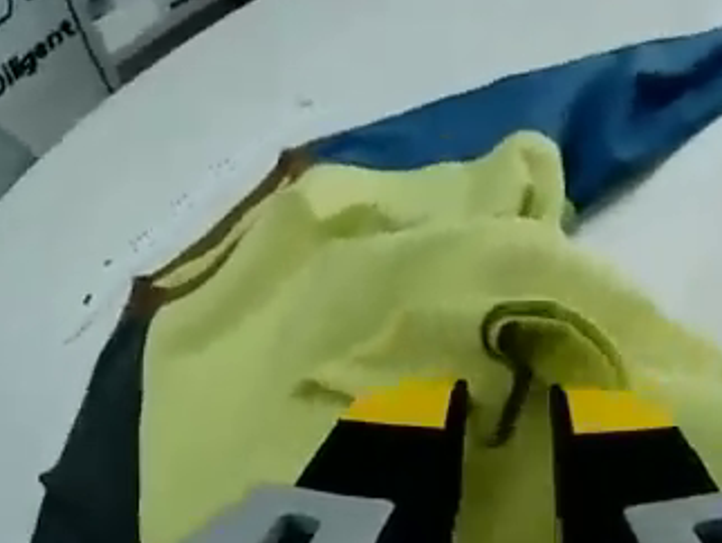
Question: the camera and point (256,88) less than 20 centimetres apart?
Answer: no

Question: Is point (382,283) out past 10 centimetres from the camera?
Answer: yes

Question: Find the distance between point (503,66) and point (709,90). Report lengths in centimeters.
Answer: 14.3 centimetres

